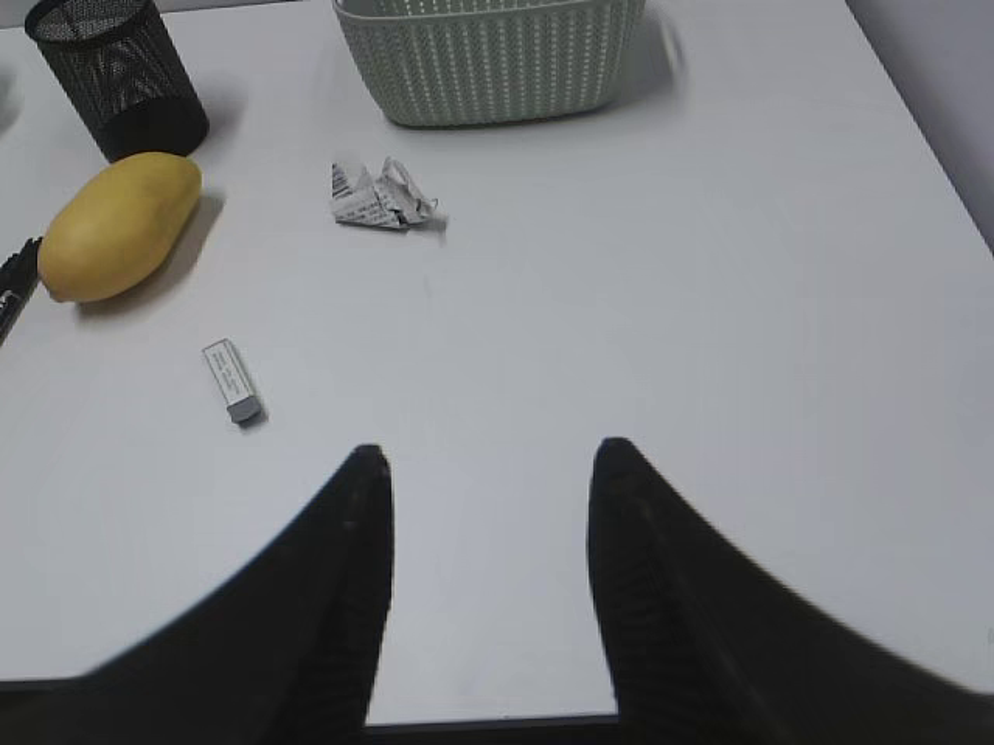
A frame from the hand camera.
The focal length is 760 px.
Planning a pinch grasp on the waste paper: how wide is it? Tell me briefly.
0.042 m
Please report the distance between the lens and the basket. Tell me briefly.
Maybe 0.465 m.
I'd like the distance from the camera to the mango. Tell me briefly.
0.420 m.
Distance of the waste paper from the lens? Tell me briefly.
About 0.473 m from the camera.
